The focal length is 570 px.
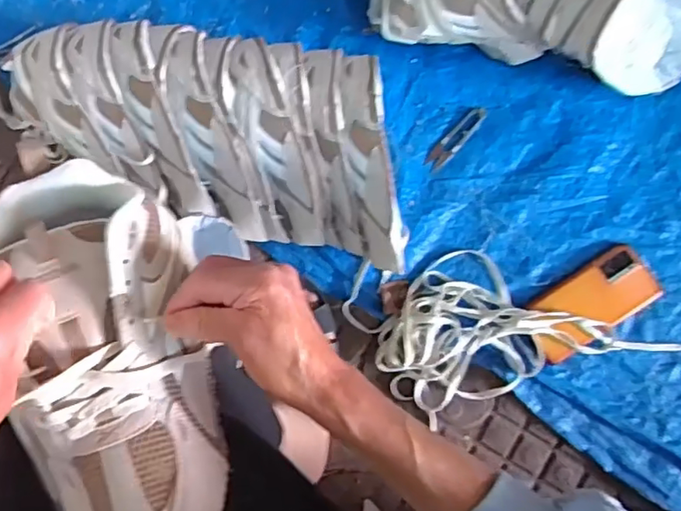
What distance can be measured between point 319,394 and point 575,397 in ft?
1.74

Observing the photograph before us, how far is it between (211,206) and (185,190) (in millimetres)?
33

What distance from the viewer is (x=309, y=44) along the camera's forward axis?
0.74 meters

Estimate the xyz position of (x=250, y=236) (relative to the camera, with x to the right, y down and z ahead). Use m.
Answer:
(-0.104, -0.022, 0.631)

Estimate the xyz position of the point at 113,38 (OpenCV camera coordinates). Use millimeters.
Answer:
(-238, -229, 555)

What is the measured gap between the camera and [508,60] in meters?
0.78

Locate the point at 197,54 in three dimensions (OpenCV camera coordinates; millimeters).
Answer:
(-147, -205, 556)

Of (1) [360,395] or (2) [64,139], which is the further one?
(2) [64,139]

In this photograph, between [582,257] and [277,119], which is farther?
[582,257]

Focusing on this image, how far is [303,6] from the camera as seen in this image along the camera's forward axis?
2.502 feet

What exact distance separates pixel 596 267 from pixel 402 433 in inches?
20.54

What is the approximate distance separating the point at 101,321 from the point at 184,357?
0.06 meters

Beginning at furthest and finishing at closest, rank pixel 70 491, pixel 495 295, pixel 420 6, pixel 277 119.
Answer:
pixel 495 295, pixel 420 6, pixel 277 119, pixel 70 491

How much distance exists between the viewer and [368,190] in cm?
60.8

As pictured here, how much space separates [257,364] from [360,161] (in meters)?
0.34

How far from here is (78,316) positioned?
12.26 inches

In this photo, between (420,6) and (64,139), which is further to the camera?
(420,6)

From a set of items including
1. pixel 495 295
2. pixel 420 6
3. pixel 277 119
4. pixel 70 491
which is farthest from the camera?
pixel 495 295

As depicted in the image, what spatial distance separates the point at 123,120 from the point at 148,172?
62 mm

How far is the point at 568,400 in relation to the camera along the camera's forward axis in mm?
765

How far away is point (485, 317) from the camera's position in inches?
29.25

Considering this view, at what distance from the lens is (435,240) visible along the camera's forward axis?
0.75 m

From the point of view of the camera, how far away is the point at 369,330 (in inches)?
28.69
